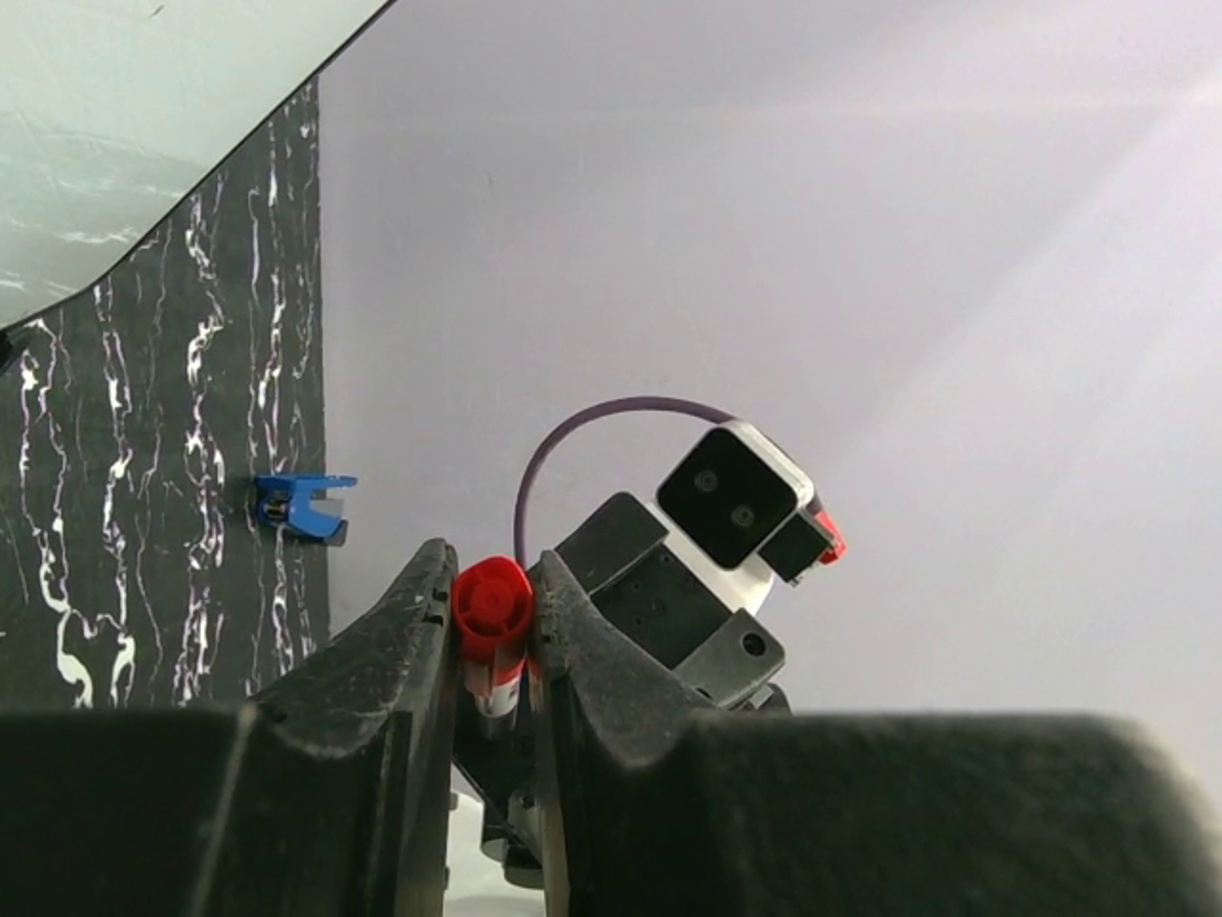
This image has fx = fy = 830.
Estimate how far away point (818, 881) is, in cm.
2.9
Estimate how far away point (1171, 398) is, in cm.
69.9
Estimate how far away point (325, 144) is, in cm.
76.6
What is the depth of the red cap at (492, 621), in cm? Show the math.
Real size ≈ 1.5 cm
Edge pixels: (492, 556), (492, 663)
Apparent size = 663 - 556 = 107 px
Depth = focal length · real size / apparent size = 830 · 1.5 / 107 = 11.6 cm
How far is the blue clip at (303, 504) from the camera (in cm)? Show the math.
Real size ≈ 5.0 cm
Edge pixels: (301, 537), (305, 475)
Apparent size = √((305 - 301)² + (537 - 475)²) = 62 px
Depth = focal length · real size / apparent size = 830 · 5.0 / 62 = 66.9 cm
